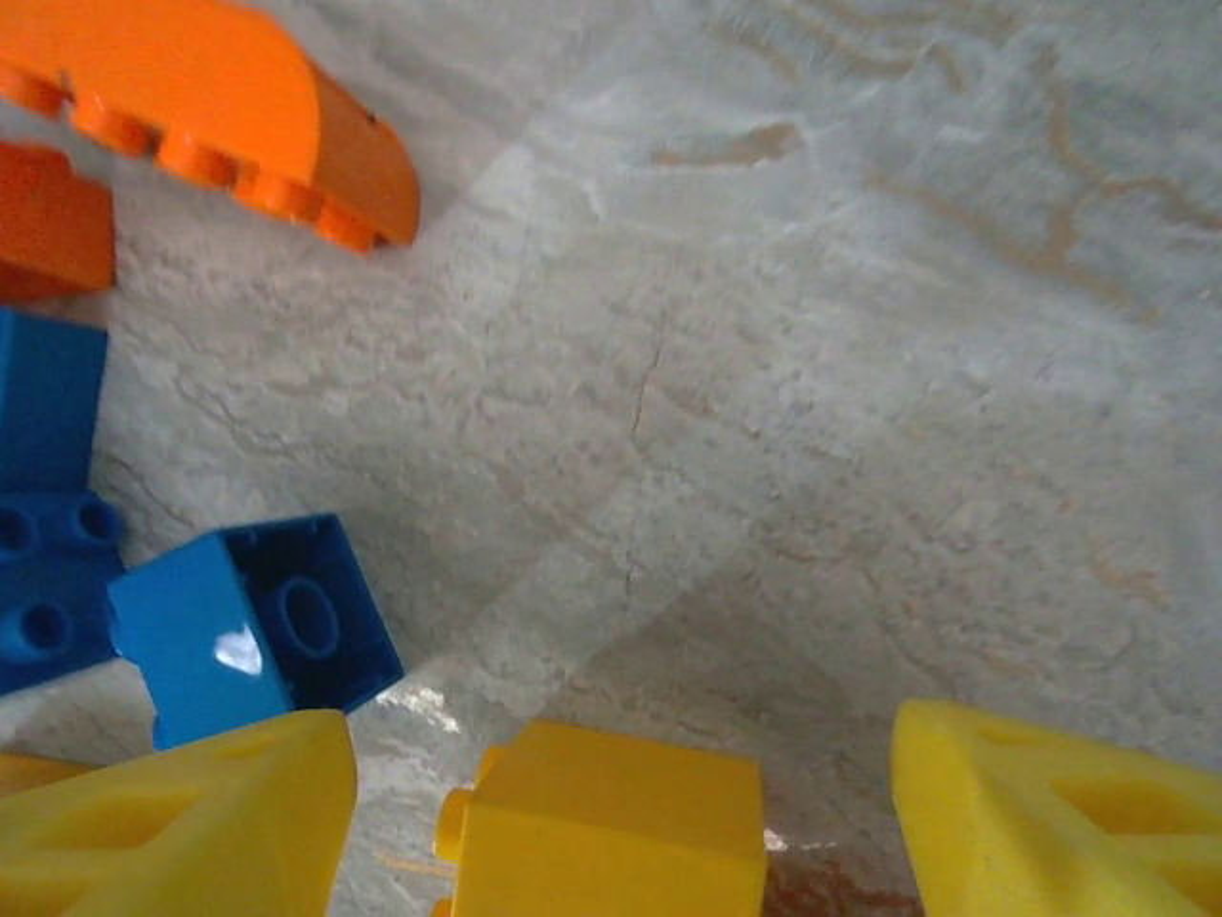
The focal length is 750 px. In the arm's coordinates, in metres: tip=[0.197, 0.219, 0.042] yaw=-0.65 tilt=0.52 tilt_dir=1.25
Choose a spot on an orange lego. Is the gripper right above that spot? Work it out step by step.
Orange lego: pixel (58, 220)
Spot straight below the gripper: (653, 682)
Gap right in the image ≈ -0.100 m
Gap up in the image ≈ 0.080 m
Image right, in the arm's axes = (cos(yaw), sin(yaw)) = (cos(-0.65), sin(-0.65)) = (0.796, -0.605)
Image up, in the arm's axes = (-sin(yaw), cos(yaw)) = (0.605, 0.796)
Move = gap right × image right + gap up × image up = -0.100 × (0.796, -0.605) + 0.080 × (0.605, 0.796) = (-0.031, 0.124) m
Goal = tip + move = (0.197, 0.219) + (-0.031, 0.124) = (0.166, 0.343) m
Length of the move = √((-0.031)² + 0.124²) = 0.128 m
Lined up (within 0.02 m)? 0.128 ≥ 0.02, so no
